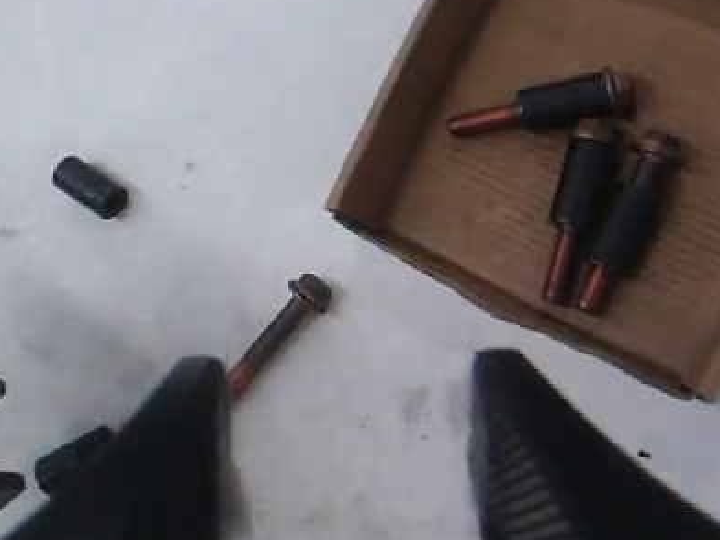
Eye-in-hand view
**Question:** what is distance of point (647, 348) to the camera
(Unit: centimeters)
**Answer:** 35.4 centimeters

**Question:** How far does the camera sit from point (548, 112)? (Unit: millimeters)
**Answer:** 366 millimeters

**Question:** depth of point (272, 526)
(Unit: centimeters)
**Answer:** 39.5 centimeters

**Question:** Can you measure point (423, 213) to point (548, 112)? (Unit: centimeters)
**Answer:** 6.9 centimeters

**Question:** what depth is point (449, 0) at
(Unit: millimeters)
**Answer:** 368 millimeters

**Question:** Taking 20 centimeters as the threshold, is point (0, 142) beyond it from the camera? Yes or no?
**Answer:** yes

